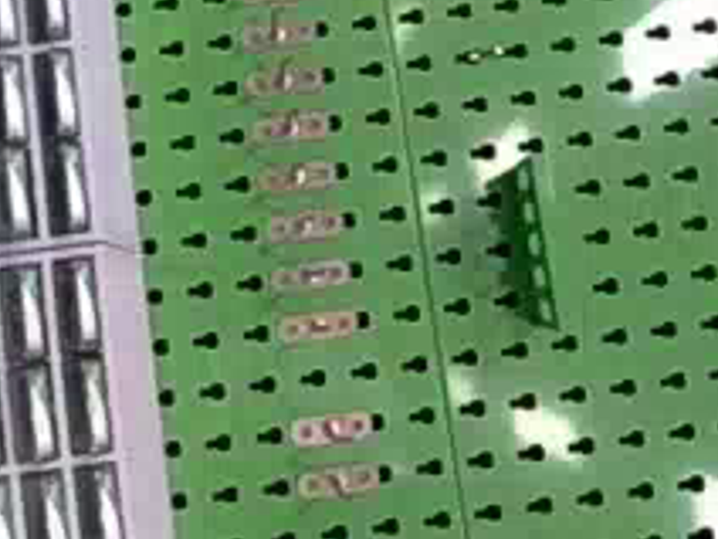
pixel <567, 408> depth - 0.74 m
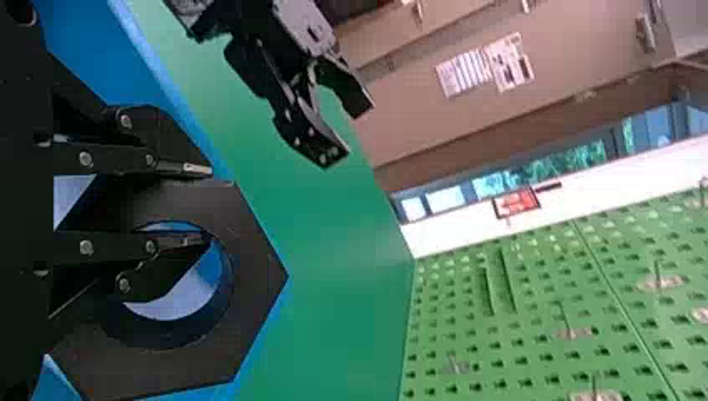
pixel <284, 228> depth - 0.60 m
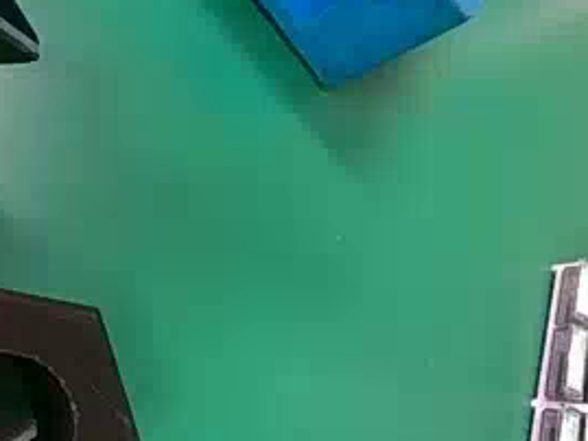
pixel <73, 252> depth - 0.19 m
